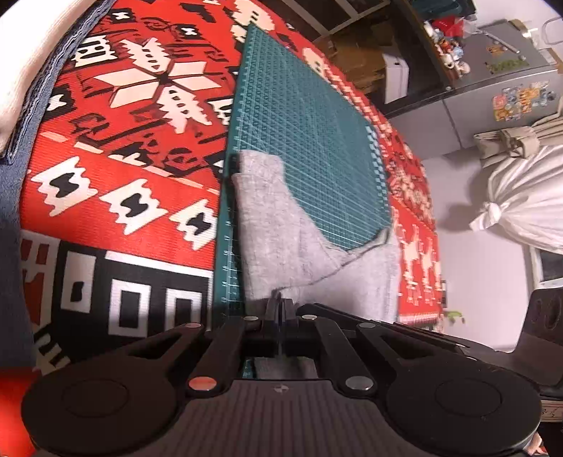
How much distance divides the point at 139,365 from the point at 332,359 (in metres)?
0.056

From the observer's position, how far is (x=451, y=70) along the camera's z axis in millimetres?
1004

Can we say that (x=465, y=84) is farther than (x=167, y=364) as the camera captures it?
Yes

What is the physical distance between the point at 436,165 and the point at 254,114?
1.814m

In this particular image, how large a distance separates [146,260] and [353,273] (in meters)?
0.194

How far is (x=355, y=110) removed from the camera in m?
0.409

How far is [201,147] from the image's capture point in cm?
17.8

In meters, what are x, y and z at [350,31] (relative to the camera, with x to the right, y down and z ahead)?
(0.388, -1.131, 1.171)

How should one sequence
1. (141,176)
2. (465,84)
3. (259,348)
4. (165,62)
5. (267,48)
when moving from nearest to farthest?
(259,348)
(141,176)
(165,62)
(267,48)
(465,84)

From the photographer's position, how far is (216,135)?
0.191 meters

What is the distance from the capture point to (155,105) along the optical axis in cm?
15.5

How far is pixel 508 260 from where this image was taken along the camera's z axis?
1.142 metres

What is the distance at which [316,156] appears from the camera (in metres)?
0.281

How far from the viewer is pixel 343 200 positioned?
302 millimetres

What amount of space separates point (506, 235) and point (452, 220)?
40.1 centimetres

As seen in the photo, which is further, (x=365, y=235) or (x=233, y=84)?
(x=365, y=235)

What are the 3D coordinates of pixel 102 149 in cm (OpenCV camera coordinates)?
(-10.5, -4.8, 12.5)

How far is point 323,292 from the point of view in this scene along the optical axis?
8.33 inches

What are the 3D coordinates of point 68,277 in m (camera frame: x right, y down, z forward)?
(-0.108, 0.023, 0.100)

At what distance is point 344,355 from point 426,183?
0.770 meters

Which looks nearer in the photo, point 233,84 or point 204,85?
point 204,85

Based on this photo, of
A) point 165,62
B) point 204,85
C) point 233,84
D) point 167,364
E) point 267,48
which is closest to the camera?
point 167,364

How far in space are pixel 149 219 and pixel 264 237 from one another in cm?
7.4
